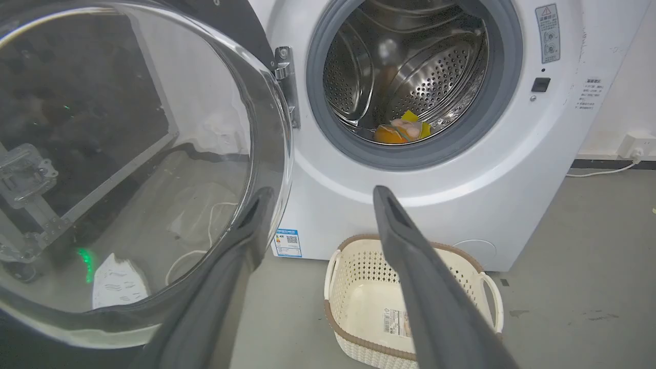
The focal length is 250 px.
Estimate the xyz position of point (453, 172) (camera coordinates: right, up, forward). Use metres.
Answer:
(0.249, 0.012, 0.491)

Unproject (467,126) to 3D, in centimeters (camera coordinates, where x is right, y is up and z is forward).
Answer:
(25.3, 9.3, 44.7)

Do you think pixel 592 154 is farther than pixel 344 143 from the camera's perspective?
Yes

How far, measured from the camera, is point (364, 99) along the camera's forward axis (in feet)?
2.668

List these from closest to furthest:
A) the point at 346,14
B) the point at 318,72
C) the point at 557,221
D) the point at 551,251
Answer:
the point at 346,14
the point at 318,72
the point at 551,251
the point at 557,221

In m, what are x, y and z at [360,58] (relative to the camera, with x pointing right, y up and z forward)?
(0.100, 0.358, 0.739)

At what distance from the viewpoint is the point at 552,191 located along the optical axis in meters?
0.465

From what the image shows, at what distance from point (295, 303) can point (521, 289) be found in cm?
56.6

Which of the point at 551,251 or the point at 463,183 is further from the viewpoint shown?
the point at 551,251

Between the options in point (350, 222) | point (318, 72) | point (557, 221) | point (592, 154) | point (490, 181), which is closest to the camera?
point (318, 72)

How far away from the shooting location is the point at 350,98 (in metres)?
0.812

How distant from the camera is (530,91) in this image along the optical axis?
1.282 feet

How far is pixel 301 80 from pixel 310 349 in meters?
0.545

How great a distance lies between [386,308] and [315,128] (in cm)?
44.5

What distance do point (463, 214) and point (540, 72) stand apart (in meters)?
0.290

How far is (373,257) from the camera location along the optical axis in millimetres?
606

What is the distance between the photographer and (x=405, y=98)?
2.585 ft

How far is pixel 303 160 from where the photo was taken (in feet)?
1.701

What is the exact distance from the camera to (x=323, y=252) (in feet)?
2.162

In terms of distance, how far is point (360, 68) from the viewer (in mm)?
756

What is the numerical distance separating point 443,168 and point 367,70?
42.1 cm

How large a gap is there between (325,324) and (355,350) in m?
0.154

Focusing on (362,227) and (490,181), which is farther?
(362,227)
